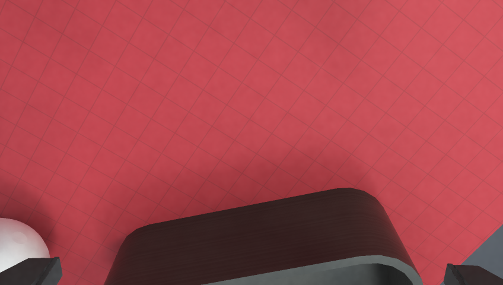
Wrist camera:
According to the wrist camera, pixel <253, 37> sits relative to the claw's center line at 1.6 inches up.
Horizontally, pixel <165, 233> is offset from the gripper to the left.
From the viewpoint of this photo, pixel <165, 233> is 6.8 inches away.
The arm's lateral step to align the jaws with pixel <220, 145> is 0.5 inches to the left.
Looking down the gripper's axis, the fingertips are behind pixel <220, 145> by 2.8 inches.
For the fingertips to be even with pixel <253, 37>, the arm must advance 2.8 inches.
